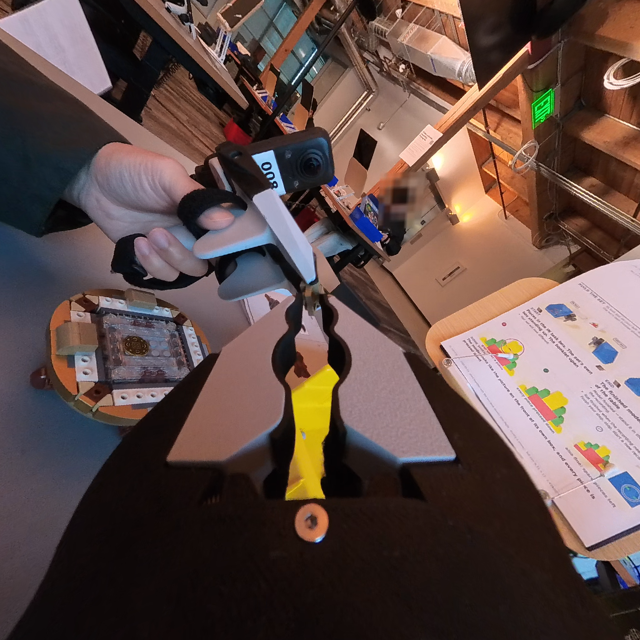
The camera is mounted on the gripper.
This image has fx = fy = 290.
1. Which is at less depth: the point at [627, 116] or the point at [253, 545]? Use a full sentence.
The nearer to the camera, of the point at [627, 116] and the point at [253, 545], is the point at [253, 545].
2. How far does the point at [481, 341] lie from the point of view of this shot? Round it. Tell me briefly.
The depth of the point at [481, 341] is 47 centimeters.
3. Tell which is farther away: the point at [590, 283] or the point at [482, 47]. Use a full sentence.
For the point at [590, 283] versus the point at [482, 47], the deeper object is the point at [482, 47].
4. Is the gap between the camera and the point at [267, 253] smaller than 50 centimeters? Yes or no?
Yes.
